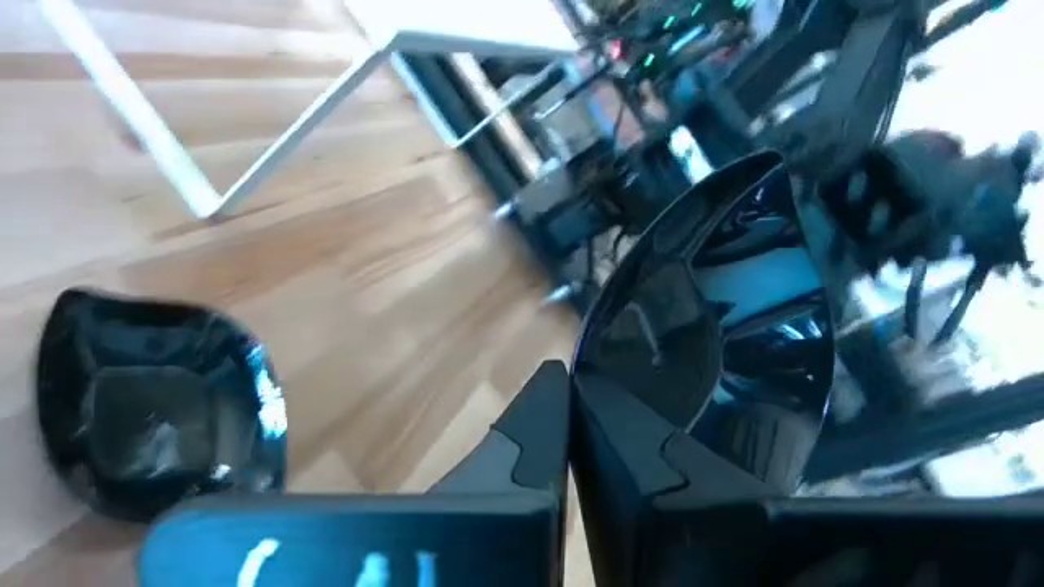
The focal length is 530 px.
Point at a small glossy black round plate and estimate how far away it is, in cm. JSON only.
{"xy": [160, 405], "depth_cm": 21.2}
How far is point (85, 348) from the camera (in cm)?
19.6
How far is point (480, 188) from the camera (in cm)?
55.3
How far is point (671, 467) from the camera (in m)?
0.06
